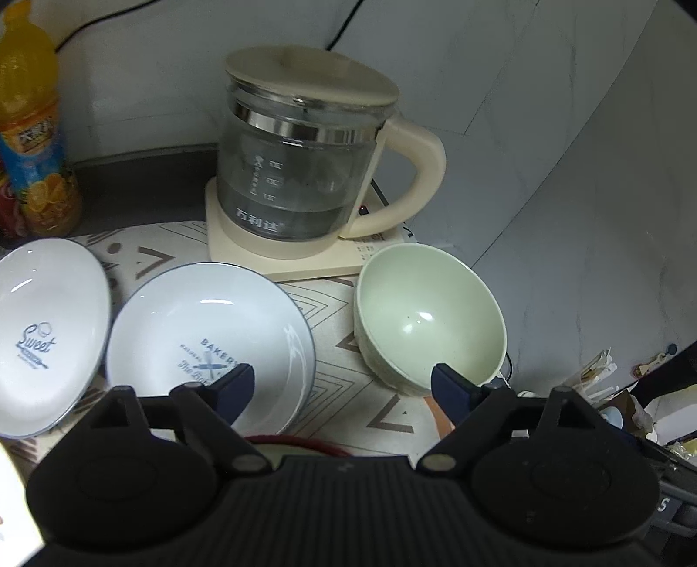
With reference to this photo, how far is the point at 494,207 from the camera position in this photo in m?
0.756

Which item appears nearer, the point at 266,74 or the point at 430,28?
the point at 266,74

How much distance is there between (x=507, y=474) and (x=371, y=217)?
296 millimetres

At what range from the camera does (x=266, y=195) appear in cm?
24.8

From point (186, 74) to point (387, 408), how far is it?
0.408 meters

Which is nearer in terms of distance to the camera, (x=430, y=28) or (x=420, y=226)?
(x=430, y=28)

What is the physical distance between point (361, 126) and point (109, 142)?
1.028 feet

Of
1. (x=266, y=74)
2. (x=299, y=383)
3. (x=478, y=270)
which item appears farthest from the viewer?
(x=478, y=270)

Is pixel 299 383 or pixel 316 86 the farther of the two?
pixel 299 383

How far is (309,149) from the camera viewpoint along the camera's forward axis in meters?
0.222

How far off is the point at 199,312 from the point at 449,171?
52.3 cm

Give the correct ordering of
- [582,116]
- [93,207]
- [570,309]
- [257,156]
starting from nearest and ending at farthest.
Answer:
[257,156], [93,207], [582,116], [570,309]

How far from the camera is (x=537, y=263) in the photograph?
2.621ft

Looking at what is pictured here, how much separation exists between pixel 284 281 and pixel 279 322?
60mm

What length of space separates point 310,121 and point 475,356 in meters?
0.252

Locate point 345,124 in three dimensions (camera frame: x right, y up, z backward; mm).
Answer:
(1, 120, -214)

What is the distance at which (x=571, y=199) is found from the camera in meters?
0.660

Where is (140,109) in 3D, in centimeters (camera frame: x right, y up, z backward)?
(-23.6, 21.0, -27.8)

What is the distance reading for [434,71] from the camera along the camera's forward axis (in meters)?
0.375

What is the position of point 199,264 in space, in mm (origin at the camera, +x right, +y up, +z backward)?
(-130, 24, -272)

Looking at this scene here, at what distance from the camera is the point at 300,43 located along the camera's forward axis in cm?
29.0

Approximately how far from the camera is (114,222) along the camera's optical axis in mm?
299

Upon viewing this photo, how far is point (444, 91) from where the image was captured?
16.24 inches
